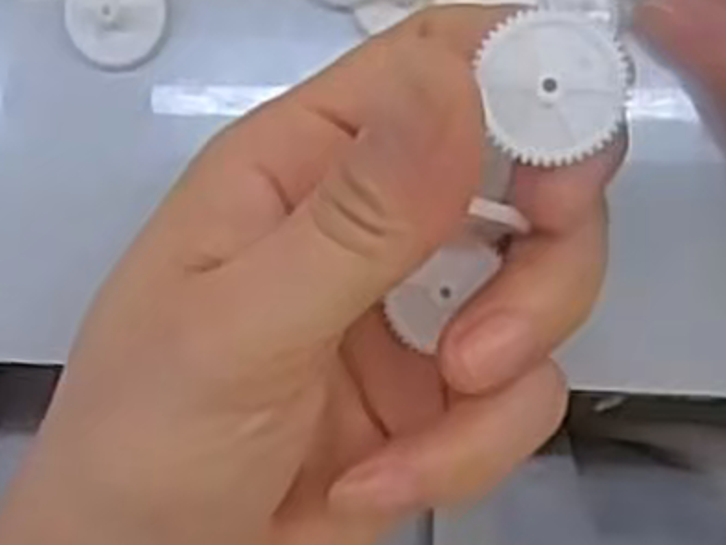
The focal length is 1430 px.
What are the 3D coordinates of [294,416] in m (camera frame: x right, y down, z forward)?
(-0.010, 0.022, 0.218)

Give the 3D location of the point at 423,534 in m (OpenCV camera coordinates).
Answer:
(0.015, 0.065, 0.361)

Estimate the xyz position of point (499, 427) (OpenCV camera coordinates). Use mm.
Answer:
(21, 24, 228)

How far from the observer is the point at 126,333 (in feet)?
0.729

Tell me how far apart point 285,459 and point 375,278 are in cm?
3.4

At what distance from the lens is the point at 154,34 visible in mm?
285

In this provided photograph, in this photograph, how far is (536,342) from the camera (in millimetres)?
225

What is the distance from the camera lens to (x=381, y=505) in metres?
0.223

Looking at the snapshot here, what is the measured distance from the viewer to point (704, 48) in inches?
10.38

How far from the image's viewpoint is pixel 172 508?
214 millimetres

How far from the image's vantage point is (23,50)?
0.943ft

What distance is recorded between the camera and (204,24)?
285 mm

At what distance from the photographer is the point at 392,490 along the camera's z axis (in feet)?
0.729
